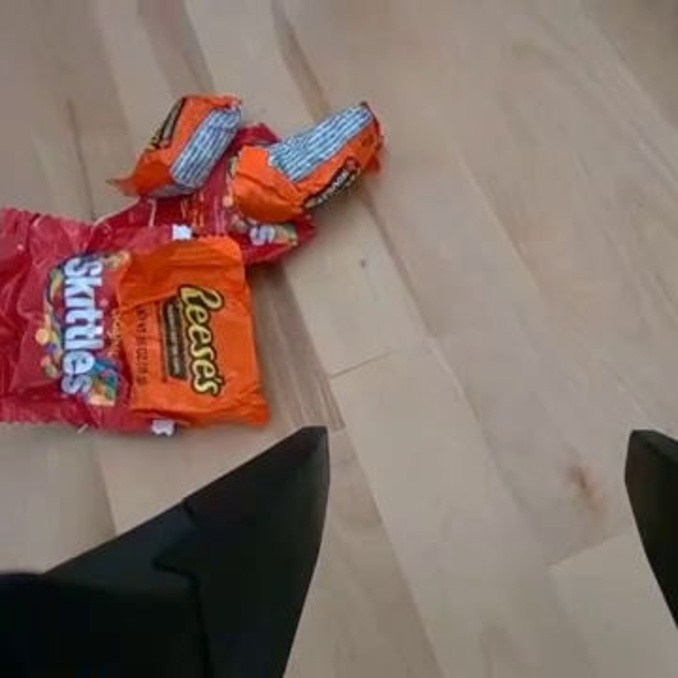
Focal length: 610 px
If the orange pack at column 185, row 321 and the red candy pack at column 51, row 377 traded places in a tray, with the red candy pack at column 51, row 377 moving to where the orange pack at column 185, row 321 is, which way in the image would the red candy pack at column 51, row 377 move, right or left?
[A] left
[B] right
[B]
To reach the orange pack at column 185, row 321 starting at the red candy pack at column 51, row 377, which would be the wrong way to move in the image, right or left?
[A] left
[B] right
[A]
